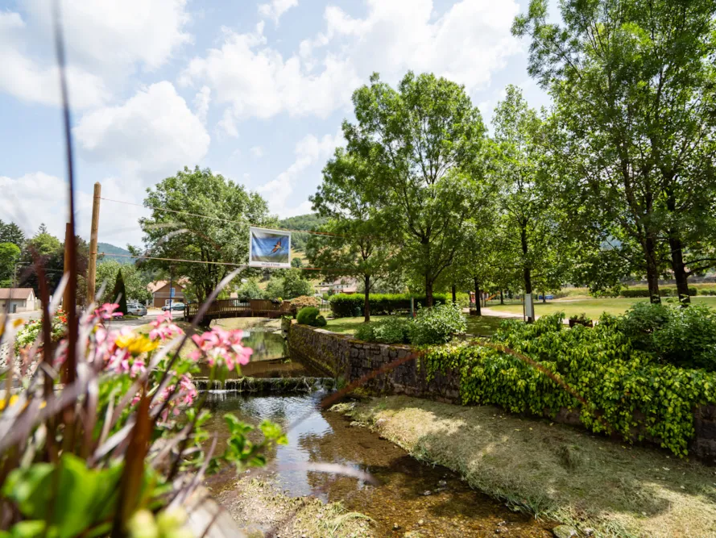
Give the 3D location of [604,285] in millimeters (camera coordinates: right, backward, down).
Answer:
(6142, -9507, 400)

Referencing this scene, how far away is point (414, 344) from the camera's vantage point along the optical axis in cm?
901

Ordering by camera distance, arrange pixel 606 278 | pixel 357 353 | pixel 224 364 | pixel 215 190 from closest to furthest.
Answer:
pixel 224 364 → pixel 606 278 → pixel 357 353 → pixel 215 190

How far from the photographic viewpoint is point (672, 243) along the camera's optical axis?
27.8ft

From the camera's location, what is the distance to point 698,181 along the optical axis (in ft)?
25.7

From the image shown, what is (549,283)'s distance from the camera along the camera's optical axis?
35.2ft

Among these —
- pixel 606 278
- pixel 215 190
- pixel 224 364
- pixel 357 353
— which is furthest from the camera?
pixel 215 190

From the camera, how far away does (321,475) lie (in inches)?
223

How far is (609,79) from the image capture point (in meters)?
8.14

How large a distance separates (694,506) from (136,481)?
5.43m

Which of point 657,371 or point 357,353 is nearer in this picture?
point 657,371

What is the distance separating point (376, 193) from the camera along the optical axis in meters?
12.9

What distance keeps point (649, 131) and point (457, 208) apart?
4.77 m

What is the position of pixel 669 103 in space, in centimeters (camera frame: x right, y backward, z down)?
(691, -843, -366)

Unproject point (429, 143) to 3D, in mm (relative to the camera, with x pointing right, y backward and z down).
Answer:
(2342, -12514, -4093)

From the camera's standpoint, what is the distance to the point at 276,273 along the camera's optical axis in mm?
41503

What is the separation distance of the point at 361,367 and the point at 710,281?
49698mm

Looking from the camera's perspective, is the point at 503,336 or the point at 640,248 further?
the point at 640,248

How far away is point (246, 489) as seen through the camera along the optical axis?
5.23 m

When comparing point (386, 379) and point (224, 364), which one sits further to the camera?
point (386, 379)

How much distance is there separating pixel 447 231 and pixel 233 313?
1753 centimetres

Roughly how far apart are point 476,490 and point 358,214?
15.6 meters

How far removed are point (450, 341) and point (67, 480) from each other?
8.63 meters
